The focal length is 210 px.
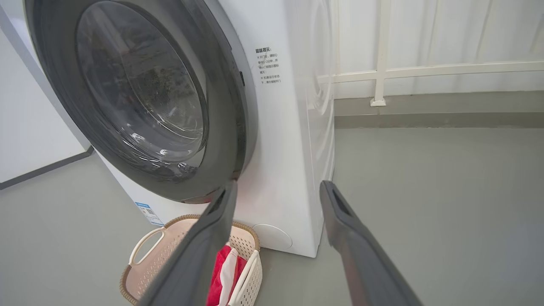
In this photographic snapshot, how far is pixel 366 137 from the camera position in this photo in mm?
1009

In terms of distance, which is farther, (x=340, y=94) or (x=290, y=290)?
(x=340, y=94)

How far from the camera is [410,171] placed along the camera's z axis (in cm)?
76.3

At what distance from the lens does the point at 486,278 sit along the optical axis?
0.430 m

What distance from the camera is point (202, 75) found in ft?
0.982

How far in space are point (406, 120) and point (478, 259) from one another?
69.8cm

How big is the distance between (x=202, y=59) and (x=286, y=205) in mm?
317

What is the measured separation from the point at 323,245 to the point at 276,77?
478 millimetres

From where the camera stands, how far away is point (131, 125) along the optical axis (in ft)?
1.673

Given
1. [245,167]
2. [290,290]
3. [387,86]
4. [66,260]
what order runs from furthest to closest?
[387,86]
[66,260]
[290,290]
[245,167]

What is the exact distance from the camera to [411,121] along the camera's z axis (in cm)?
100.1

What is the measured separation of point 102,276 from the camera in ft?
2.081

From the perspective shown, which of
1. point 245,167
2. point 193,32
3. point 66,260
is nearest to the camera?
point 193,32

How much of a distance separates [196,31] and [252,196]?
32.9 centimetres

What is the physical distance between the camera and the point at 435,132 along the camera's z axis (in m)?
0.945

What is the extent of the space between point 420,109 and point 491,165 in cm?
39.7

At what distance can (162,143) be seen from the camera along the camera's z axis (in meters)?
0.523

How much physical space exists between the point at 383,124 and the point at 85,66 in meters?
1.142

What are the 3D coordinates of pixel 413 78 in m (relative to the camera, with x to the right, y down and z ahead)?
(0.755, -0.394, 1.087)

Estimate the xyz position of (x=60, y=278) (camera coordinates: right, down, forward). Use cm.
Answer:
(-70.1, 41.6, 65.0)

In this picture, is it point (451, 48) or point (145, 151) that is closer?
point (145, 151)

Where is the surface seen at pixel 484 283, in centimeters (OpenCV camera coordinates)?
(46.0, 28.2, 42.3)

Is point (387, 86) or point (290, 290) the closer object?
point (290, 290)
